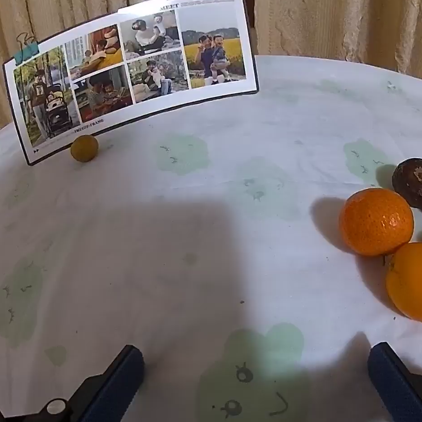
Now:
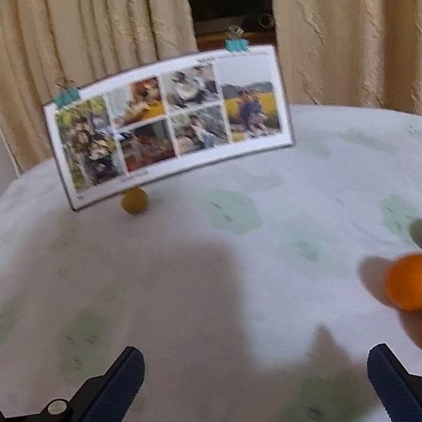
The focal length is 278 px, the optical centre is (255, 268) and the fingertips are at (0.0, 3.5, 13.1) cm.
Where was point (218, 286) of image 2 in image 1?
[153, 228]
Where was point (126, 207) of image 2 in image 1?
[75, 155]
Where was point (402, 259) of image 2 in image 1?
[361, 197]
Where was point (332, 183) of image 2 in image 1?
[295, 126]
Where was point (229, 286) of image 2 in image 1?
[164, 227]
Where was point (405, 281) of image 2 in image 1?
[363, 221]
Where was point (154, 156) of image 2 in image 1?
[110, 104]
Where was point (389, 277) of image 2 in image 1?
[345, 217]
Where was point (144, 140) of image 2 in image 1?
[100, 89]
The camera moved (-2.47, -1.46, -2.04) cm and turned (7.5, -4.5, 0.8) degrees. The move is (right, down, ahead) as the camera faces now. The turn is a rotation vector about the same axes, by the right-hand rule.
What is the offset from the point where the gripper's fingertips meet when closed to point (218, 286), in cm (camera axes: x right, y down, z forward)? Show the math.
Same point in image 1: (153, 228)
Lens distortion: too large to triangulate
Depth ≈ 18.4 cm
Right of the camera = (x − centre x) × depth / focal length = (218 − 255) × 18.4 / 278 = -2.4 cm
Down from the camera = (y − centre y) × depth / focal length = (286 − 268) × 18.4 / 278 = 1.2 cm
Offset = (right, down, depth) − fingertips = (-2.4, 1.2, 18.4) − (0.0, 3.5, 13.1) = (-2.4, -2.3, 5.3) cm
Between the fingers? no
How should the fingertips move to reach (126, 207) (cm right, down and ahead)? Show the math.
Same point in image 1: (75, 155)
Lens distortion: too large to triangulate
Depth ≈ 24.8 cm
Right of the camera ≈ -12.7 cm
Down from the camera ≈ -6.1 cm
Offset = (right, down, depth) − fingertips = (-12.7, -6.1, 24.8) − (0.0, 3.5, 13.1) = (-12.7, -9.6, 11.7) cm
Between the fingers? no
